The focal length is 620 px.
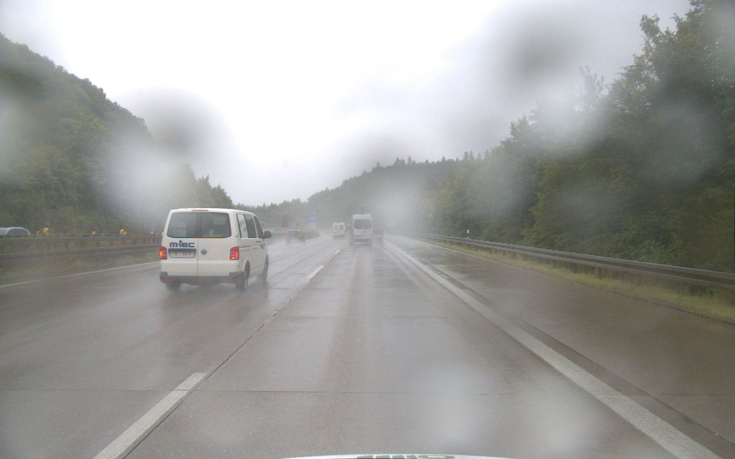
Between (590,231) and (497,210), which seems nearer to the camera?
(590,231)

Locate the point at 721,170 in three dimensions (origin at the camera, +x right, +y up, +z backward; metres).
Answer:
(10.51, 1.61, -18.71)

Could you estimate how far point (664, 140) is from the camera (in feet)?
72.4

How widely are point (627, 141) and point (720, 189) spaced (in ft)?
23.0

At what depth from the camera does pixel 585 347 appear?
7.84 meters

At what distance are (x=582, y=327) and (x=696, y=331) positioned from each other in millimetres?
1637

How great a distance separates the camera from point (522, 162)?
40.9 meters

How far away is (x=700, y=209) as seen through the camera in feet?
69.0

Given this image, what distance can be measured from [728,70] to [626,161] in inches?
280

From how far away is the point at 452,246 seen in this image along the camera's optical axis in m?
42.8

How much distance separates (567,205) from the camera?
33.8m

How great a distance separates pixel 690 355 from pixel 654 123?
57.1 ft

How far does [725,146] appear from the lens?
61.3 feet

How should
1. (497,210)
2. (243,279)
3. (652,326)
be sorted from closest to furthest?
(652,326) → (243,279) → (497,210)

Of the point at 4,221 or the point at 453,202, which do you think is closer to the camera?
the point at 4,221

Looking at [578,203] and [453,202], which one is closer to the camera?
[578,203]

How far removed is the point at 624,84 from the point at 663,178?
22.6ft

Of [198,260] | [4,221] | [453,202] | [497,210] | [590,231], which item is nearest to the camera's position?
[198,260]

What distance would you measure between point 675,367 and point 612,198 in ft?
85.5

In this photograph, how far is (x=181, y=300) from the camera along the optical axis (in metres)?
12.7

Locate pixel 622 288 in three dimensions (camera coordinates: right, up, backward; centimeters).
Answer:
(582, -141, -1446)

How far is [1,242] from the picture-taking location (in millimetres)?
18021

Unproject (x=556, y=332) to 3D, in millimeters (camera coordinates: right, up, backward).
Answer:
(2683, -1487, -9071)
